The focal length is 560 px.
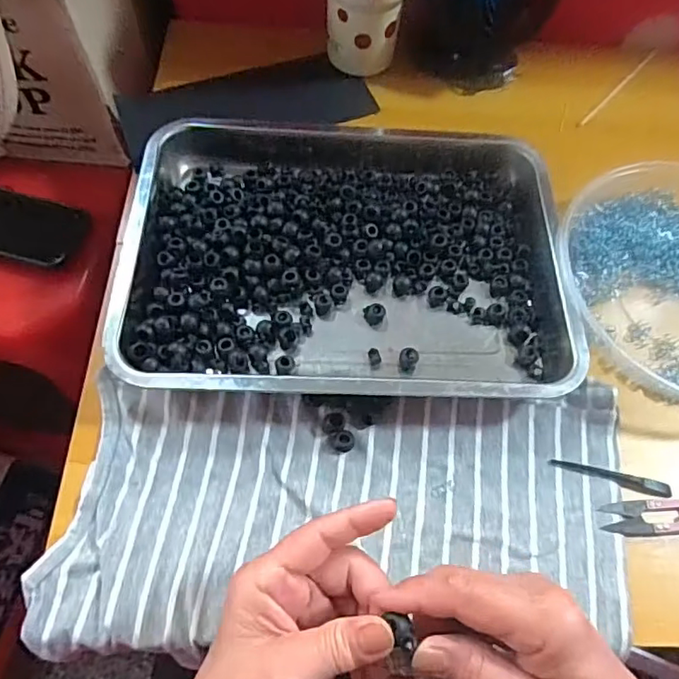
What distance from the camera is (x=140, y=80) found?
59.3 cm

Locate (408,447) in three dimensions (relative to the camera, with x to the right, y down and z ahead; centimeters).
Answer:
(5.0, 8.0, 40.9)

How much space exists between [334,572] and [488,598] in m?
0.082

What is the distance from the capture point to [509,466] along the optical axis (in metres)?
0.405

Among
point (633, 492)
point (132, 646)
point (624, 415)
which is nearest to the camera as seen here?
point (132, 646)

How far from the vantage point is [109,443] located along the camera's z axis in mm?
402

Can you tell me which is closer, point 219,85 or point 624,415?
point 624,415

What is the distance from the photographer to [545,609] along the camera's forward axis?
238 mm

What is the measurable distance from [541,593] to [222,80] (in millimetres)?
567

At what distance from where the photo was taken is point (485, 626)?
244mm

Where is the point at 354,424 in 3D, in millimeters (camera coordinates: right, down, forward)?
(11, 63, 411)

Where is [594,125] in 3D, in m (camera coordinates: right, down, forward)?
(0.263, -0.220, 0.573)

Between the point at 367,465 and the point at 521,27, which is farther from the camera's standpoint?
the point at 521,27

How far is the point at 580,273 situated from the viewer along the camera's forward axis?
46.9 centimetres

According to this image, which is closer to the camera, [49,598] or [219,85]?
[49,598]

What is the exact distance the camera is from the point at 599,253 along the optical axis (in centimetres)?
47.6

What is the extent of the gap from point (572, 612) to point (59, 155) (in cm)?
62.9

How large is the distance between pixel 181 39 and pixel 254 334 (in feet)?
1.138

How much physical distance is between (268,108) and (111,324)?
332mm

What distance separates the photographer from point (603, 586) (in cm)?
36.9

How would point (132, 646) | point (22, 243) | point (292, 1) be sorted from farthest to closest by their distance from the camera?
point (22, 243) > point (292, 1) > point (132, 646)

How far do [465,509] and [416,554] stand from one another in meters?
0.047

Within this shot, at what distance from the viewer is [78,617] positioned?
1.157 feet
